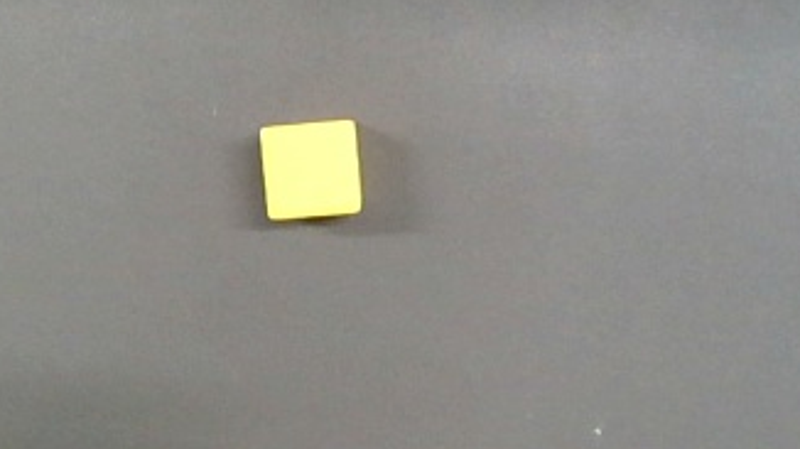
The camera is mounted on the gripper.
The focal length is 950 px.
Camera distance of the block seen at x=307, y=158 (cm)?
approx. 50.5 cm
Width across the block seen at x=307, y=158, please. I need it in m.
approx. 0.052 m
